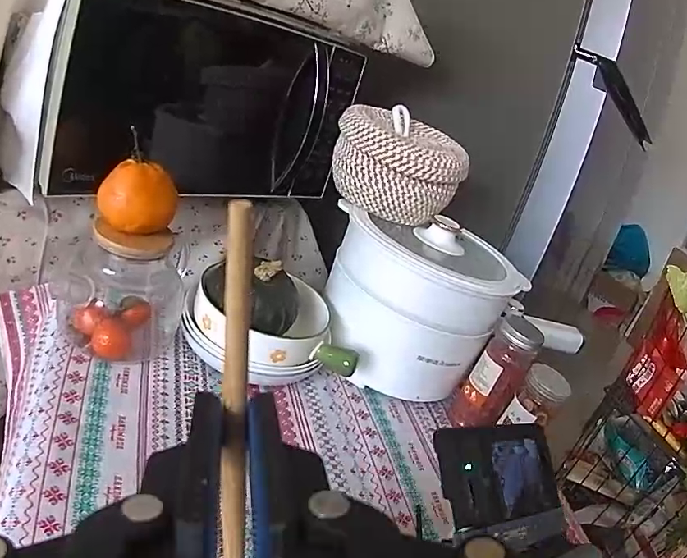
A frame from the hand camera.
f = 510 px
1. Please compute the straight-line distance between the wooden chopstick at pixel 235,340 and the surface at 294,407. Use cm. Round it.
42
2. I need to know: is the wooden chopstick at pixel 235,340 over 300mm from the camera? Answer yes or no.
no
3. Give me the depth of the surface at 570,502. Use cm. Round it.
67
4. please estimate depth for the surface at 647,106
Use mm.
973
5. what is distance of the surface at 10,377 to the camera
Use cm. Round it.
49
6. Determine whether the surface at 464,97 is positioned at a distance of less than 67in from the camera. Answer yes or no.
yes
